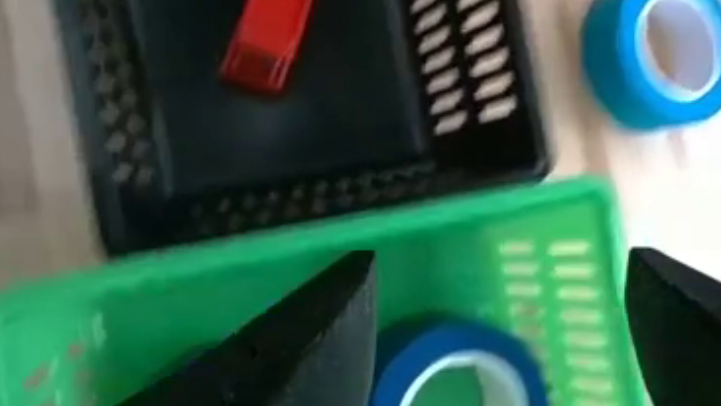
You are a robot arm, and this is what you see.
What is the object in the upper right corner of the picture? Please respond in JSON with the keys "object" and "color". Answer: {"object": "roll of tape", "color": "blue"}
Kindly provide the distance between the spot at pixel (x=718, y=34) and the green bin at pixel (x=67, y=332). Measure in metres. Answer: 0.238 meters
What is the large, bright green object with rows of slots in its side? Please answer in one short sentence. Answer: It is a plastic basket.
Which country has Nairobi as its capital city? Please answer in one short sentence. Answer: Nairobi is the capital city of Kenya.
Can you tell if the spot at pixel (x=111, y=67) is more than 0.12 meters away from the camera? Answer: yep
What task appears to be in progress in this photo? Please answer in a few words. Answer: Sorting items into containers.
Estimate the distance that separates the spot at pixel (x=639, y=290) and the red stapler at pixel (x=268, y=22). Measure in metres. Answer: 0.126 meters
